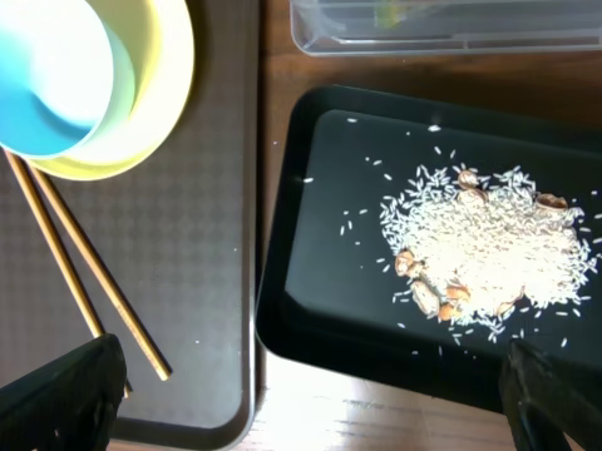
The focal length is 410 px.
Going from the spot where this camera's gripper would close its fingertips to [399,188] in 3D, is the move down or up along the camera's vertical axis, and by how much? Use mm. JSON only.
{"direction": "up", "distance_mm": 61}

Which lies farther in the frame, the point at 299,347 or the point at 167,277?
the point at 167,277

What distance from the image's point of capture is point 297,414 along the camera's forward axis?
0.330 m

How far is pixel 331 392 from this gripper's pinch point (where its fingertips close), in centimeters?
24.9

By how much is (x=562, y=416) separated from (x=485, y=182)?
23.8 centimetres

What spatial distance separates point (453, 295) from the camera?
0.957ft

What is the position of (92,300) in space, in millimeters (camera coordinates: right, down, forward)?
(-179, 64, 351)

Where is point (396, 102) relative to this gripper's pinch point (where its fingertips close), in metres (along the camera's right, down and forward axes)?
(0.060, -0.114, 0.164)

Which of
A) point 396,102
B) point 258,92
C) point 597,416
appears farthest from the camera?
point 258,92

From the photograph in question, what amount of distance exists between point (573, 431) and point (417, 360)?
25.0cm

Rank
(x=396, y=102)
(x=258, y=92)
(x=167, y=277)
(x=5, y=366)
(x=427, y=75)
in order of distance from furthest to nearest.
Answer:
(x=5, y=366) → (x=167, y=277) → (x=258, y=92) → (x=427, y=75) → (x=396, y=102)

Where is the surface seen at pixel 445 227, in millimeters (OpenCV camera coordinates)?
(102, 1, 286)

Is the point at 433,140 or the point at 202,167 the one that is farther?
the point at 202,167

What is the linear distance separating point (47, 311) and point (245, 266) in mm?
190

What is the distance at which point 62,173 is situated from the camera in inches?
12.67

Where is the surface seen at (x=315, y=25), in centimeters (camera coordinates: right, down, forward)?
(1.0, -14.1, 28.5)

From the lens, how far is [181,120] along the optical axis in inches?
12.48

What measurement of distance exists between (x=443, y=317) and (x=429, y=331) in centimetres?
1.5

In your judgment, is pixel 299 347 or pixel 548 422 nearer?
pixel 548 422

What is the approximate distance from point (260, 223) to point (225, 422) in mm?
172

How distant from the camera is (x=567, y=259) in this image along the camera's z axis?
27.4 centimetres

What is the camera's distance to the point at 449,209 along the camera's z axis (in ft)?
0.937

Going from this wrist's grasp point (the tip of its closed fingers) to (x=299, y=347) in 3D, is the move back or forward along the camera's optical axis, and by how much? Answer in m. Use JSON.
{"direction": "forward", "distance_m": 0.206}

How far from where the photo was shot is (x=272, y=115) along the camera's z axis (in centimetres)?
30.5

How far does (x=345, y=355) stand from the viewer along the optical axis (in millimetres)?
300

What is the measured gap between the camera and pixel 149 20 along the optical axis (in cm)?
30.7

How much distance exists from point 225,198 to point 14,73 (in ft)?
0.626
